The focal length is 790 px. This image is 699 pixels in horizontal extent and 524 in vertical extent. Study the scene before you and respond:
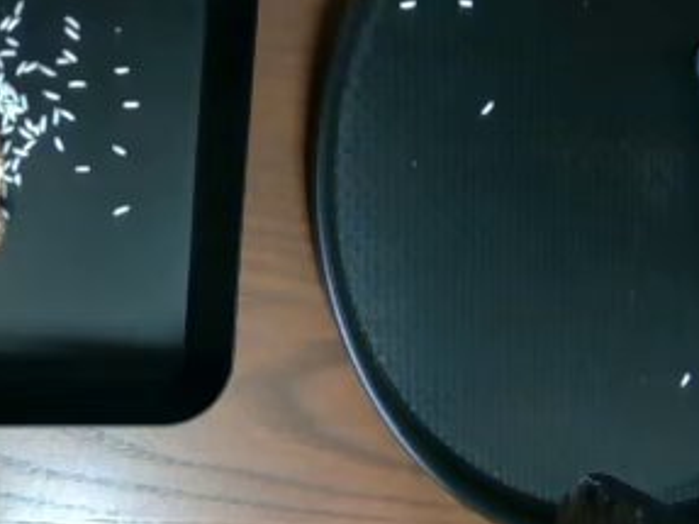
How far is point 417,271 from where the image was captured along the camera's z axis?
1.195 ft

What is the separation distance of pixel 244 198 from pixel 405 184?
0.238 feet

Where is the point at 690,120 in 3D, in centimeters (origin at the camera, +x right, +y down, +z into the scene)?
(15.8, -6.8, 41.3)

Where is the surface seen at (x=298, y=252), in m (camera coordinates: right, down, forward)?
(-0.023, -0.004, 0.343)

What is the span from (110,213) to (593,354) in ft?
0.786

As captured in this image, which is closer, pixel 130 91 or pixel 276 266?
pixel 130 91

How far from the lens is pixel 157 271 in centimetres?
31.8

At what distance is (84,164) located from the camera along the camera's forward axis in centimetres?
29.9

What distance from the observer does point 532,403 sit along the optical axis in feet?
1.303

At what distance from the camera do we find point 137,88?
0.999 feet

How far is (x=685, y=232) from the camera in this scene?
41.9 cm

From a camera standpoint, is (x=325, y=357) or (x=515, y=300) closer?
(x=325, y=357)

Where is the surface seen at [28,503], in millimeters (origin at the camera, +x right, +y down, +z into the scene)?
(-131, 99, 307)

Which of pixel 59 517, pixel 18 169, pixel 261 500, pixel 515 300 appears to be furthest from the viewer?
pixel 515 300

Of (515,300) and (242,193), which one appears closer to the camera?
(242,193)

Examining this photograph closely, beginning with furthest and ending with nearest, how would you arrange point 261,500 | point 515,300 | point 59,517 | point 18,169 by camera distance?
point 515,300, point 261,500, point 59,517, point 18,169

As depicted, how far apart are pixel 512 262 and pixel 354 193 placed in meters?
0.085

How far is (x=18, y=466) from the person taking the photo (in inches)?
11.97

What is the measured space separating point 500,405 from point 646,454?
88 mm

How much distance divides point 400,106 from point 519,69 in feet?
0.198

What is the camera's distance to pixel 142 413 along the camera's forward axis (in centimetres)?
30.6

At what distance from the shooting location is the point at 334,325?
0.353 metres

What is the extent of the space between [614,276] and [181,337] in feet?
0.691
